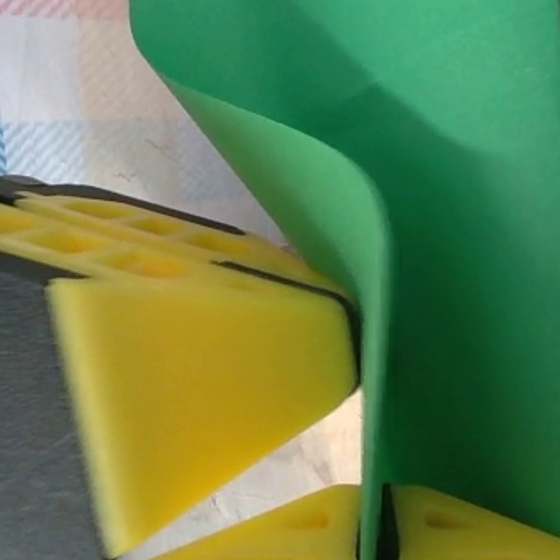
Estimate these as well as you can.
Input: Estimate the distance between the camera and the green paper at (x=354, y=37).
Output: 9.1 centimeters
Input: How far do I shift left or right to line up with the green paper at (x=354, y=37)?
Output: Left 0.3 centimeters
